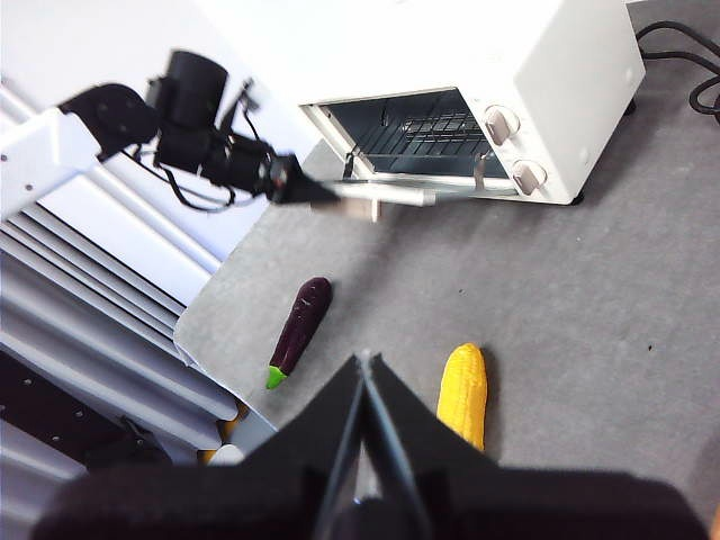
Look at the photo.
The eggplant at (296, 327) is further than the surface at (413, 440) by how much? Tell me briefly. 59.6 centimeters more distance.
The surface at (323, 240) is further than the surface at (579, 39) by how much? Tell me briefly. 34.7 centimeters more distance.
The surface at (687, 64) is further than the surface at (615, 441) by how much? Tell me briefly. 19.5 centimeters more distance.
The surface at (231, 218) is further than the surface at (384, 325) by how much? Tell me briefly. 100.1 centimeters more distance.
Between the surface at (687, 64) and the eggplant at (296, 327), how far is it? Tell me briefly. Looks like 58.6 centimeters.
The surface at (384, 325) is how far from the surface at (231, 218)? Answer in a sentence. I'd say 112.8 centimeters.
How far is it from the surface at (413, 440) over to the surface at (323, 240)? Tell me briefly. Straight line: 75.6 centimeters.
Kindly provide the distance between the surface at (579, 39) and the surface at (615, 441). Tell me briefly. About 36.7 centimeters apart.
